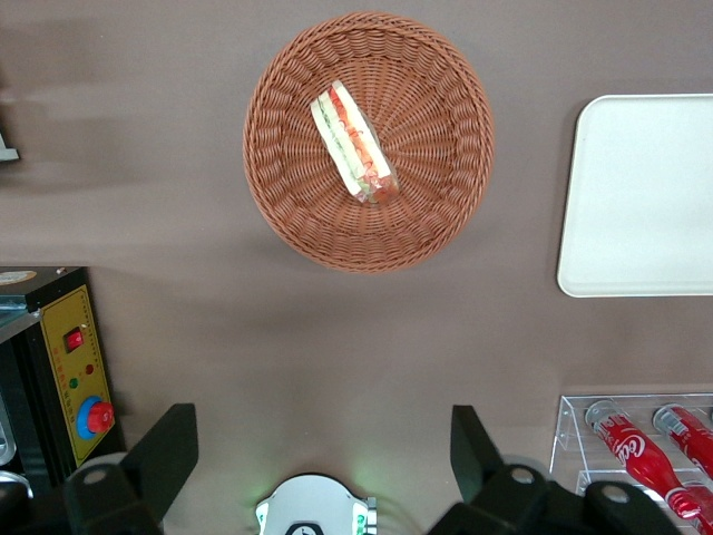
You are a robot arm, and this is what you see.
The distance from the camera to point (304, 31) is 465 mm.
The distance from the camera to point (350, 113) is 473 mm.
The distance from the camera to point (552, 144) is 555 mm.
The distance from the camera to point (86, 494) is 98 mm.
The distance from the camera to point (355, 140) is 457 mm.
The distance from the camera to point (393, 494) is 732 mm.
